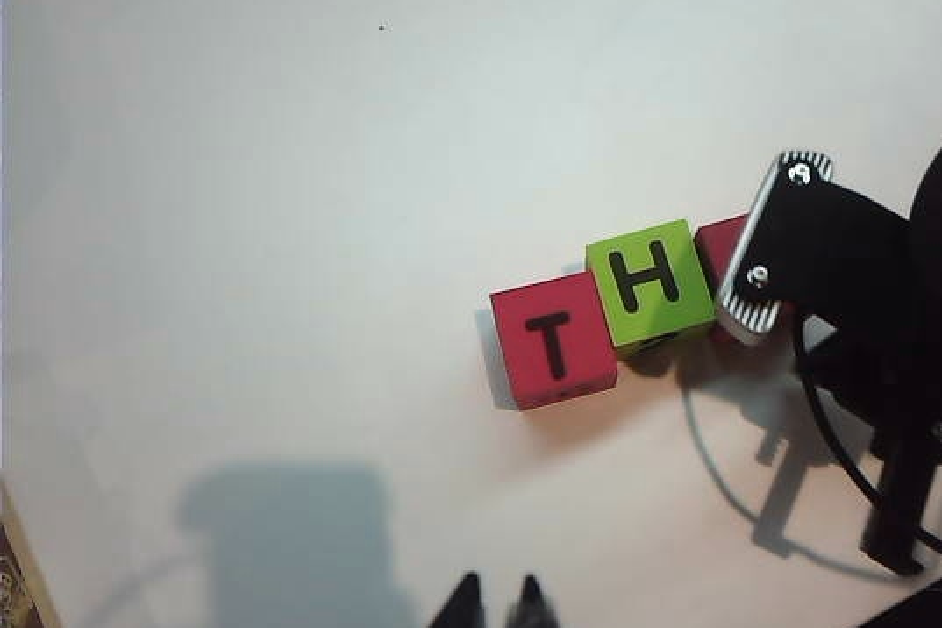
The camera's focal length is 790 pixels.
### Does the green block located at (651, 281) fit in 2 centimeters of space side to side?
No

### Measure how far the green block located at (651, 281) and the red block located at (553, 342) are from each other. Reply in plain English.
distance from the green block located at (651, 281) to the red block located at (553, 342) is roughly 5.4 centimeters

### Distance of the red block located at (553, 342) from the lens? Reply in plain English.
The red block located at (553, 342) appears at a camera distance of 36.6 centimeters.

